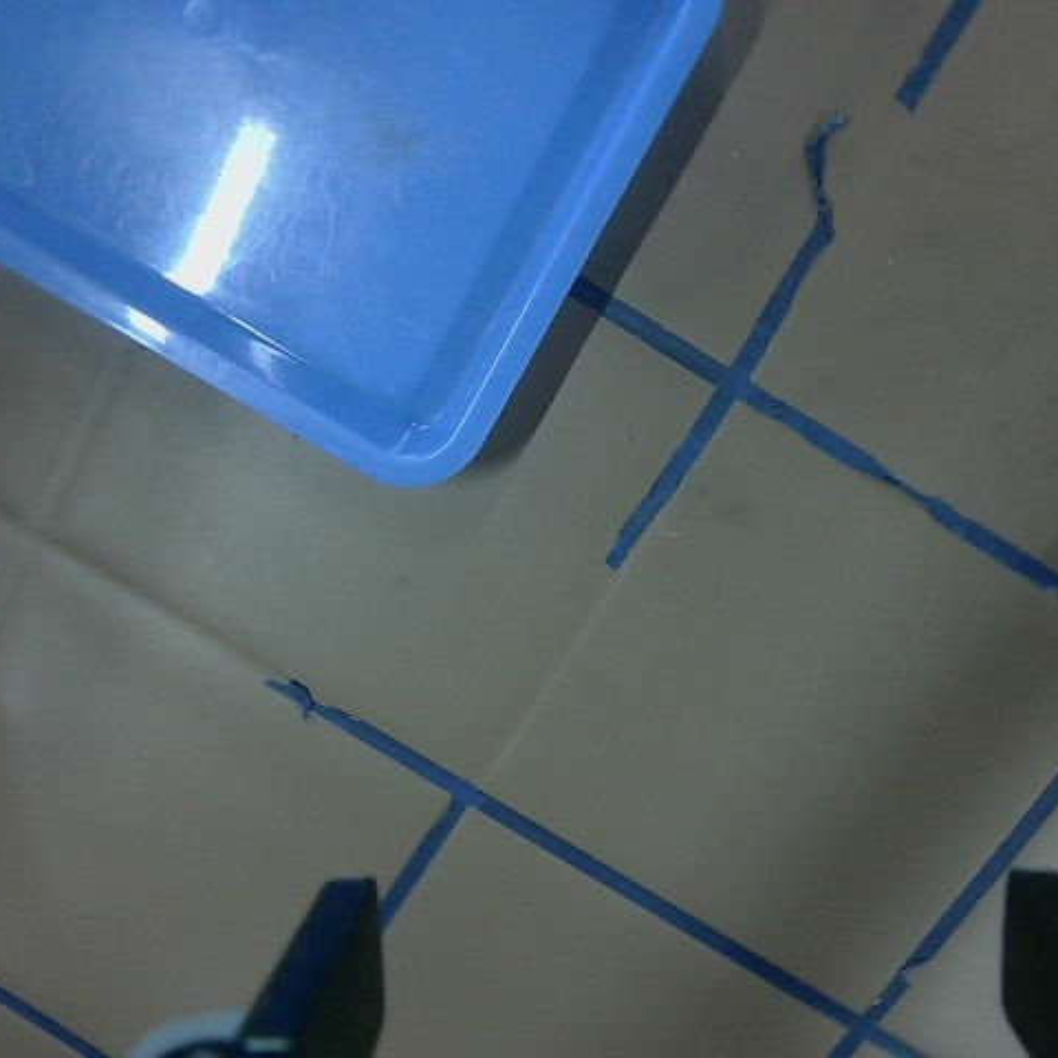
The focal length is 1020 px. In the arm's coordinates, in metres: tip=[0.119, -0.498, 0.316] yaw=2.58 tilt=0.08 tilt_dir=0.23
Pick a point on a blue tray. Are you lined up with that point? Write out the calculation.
Blue tray: pixel (338, 203)
Where the gripper would land: (677, 550)
Error right in the image ≈ -0.150 m
Error up in the image ≈ 0.159 m
Image right, in the arm's axes = (cos(yaw), sin(yaw)) = (cos(2.58), sin(2.58)) = (-0.846, 0.533)
Image up, in the arm's axes = (-sin(yaw), cos(yaw)) = (-0.533, -0.846)
Move = error right · image right + error up · image up = -0.150 · (-0.846, 0.533) + 0.159 · (-0.533, -0.846) = (0.042, -0.214) m
New position = tip + move = (0.119, -0.498) + (0.042, -0.214) = (0.161, -0.712) m
Distance to move = √(0.042² + (-0.214)²) = 0.218 m
Lined up (within 0.02 m)? 0.218 ≥ 0.02, so no
